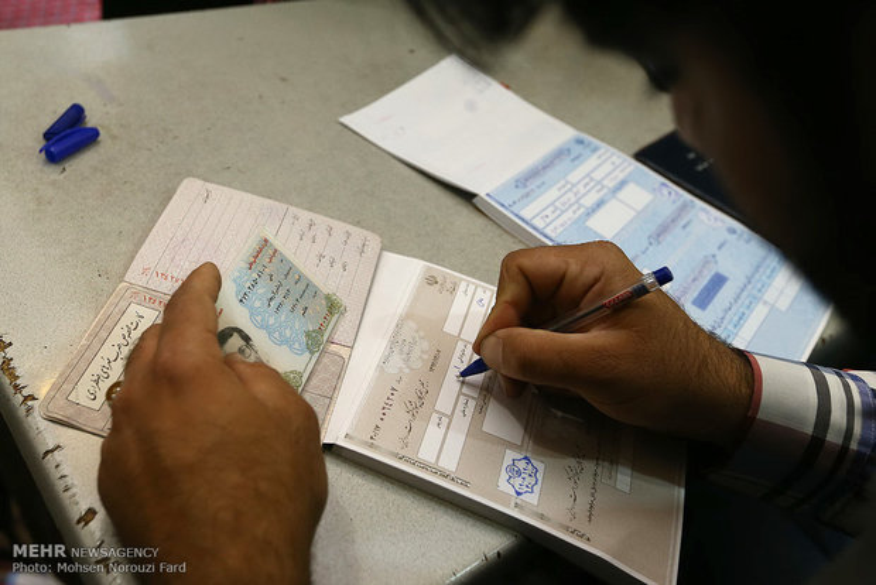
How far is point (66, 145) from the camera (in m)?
0.691
